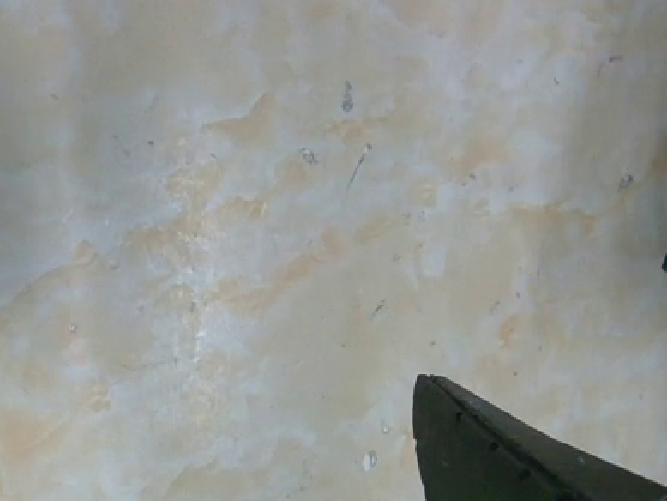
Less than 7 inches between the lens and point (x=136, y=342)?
No.

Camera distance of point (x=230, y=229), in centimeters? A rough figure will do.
26 centimeters.

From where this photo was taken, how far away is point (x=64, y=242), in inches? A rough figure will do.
9 inches.

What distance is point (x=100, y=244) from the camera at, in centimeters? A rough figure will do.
23 centimeters.

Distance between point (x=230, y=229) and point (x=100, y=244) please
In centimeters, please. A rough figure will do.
5 centimeters.

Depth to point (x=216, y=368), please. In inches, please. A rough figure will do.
10 inches.

